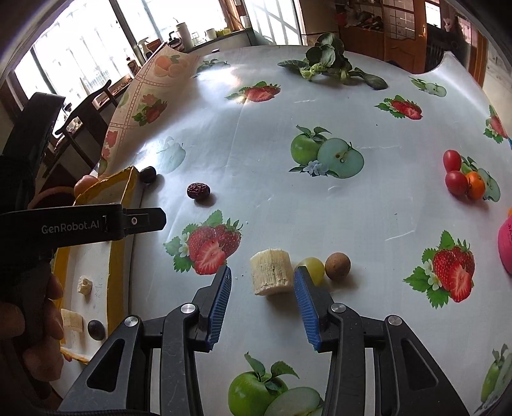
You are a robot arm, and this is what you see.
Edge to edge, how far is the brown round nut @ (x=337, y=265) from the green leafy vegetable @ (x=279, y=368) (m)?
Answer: 0.077
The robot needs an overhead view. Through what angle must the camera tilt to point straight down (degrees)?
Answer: 38
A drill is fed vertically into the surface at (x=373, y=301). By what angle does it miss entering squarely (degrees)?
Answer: 0
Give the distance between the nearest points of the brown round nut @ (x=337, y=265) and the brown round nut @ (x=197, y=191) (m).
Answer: 0.152
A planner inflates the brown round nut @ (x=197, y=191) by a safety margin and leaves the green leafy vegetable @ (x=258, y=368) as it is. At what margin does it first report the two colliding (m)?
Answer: 0.173
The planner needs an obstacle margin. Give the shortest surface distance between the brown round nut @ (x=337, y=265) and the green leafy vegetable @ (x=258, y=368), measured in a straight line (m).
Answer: 0.088
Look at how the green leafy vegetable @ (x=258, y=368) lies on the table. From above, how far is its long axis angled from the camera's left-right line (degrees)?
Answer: 60
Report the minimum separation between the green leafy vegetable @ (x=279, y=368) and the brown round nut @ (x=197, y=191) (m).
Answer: 0.189
